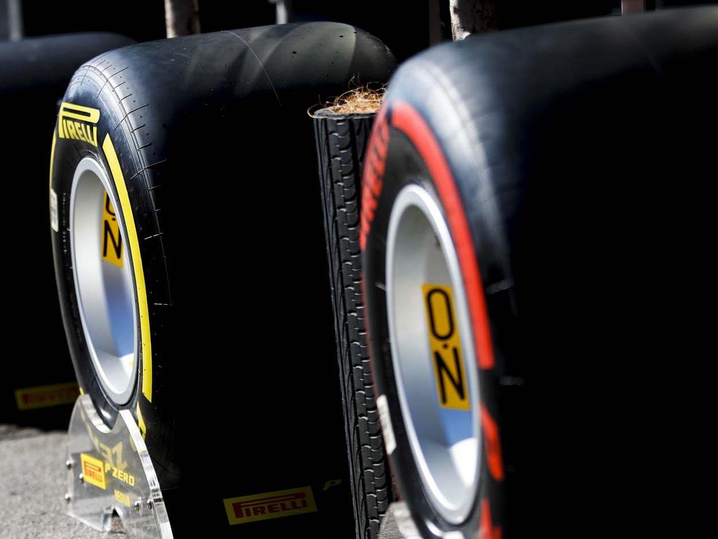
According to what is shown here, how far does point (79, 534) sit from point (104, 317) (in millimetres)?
619

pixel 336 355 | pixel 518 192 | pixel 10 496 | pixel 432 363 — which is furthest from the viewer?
pixel 10 496

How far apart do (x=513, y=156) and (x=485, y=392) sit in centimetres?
35

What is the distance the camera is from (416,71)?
3.76 metres

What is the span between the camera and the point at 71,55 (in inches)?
301

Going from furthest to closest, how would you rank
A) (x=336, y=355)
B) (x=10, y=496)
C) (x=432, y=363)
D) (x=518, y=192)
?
(x=10, y=496)
(x=336, y=355)
(x=432, y=363)
(x=518, y=192)

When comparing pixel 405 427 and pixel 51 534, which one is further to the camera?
pixel 51 534

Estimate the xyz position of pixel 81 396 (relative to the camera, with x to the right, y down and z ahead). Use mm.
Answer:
(-768, 352, 6398)

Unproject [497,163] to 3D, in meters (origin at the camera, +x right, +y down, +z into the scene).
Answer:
(0.20, -0.15, 3.32)

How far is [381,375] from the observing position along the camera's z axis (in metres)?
4.38

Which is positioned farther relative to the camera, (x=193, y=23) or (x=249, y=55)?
(x=193, y=23)

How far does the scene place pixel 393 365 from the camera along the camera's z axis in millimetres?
4301

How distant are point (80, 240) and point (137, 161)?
41.7 inches

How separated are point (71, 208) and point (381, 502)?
1.65m

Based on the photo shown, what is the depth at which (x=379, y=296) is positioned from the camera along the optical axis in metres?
4.27

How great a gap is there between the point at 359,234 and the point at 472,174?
1.25 metres

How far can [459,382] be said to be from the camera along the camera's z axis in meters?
4.04

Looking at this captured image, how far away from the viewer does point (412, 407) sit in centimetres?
422

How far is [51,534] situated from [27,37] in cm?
537

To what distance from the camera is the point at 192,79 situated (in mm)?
5373

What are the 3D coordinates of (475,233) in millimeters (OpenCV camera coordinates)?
(168, -52, 3356)

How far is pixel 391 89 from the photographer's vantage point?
3.93m

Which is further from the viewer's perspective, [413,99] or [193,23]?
[193,23]
